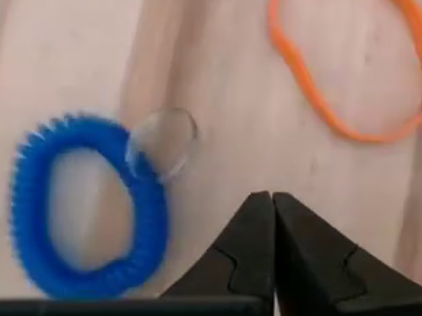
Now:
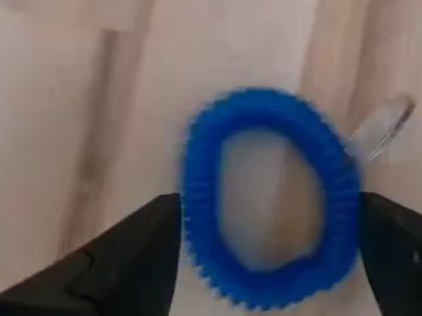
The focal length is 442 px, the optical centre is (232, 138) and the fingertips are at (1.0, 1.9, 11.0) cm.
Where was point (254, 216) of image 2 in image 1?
[78, 223]
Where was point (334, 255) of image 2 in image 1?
[138, 254]
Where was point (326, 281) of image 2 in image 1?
[136, 279]
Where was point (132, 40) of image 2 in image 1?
out of view
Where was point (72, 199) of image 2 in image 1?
out of view
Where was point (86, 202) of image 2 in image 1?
out of view
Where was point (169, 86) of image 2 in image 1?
[8, 113]
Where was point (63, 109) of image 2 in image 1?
out of view
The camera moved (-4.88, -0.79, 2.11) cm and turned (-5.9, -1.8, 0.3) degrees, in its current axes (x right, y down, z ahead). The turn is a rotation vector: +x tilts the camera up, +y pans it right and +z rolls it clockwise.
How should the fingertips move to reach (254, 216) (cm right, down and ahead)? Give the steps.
Match in image 1: (78, 223)
Lens distortion: small
With the camera's turn undone = (78, 223) rotated by (5.9, 1.8, -0.3) degrees = (96, 177)
Parallax in x = 96 - 254 = -158 px
Pixels from centre = 96 - 232 = -136 px
Depth = (focal length · move right - pixels from centre · move ahead) / parallax = (442 · (-4.88) - (-136) · 2.11) / (-158) = (-2156.96 - (-286.96)) / (-158) = -1870 / (-158) = 11.8 cm
Right of the camera = (x - centre x) · depth / focal length = (254 - 232) · 11.8 / 442 = 0.6 cm
Down from the camera = (y - centre y) · depth / focal length = (216 - 138) · 11.8 / 442 = 2.1 cm
Offset = (right, down, depth) - fingertips = (0.6, 2.1, 11.8) - (1.0, 1.9, 11.0) = (-0.4, 0.2, 0.8) cm
Between the fingers? maybe
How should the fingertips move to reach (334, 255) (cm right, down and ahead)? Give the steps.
Match in image 1: (138, 254)
Lens distortion: small
With the camera's turn undone = (138, 254) rotated by (5.9, 1.8, -0.3) degrees = (155, 206)
Parallax in x = 155 - 334 = -179 px
Pixels from centre = 155 - 232 = -77 px
Depth = (focal length · move right - pixels from centre · move ahead) / parallax = (442 · (-4.88) - (-77) · 2.11) / (-179) = (-2156.96 - (-162.47)) / (-179) = -1994.49 / (-179) = 11.1 cm
Right of the camera = (x - centre x) · depth / focal length = (334 - 232) · 11.1 / 442 = 2.6 cm
Down from the camera = (y - centre y) · depth / focal length = (255 - 138) · 11.1 / 442 = 2.9 cm
Offset = (right, down, depth) - fingertips = (2.6, 2.9, 11.1) - (1.0, 1.9, 11.0) = (1.6, 1.0, 0.1) cm
Between the fingers? maybe
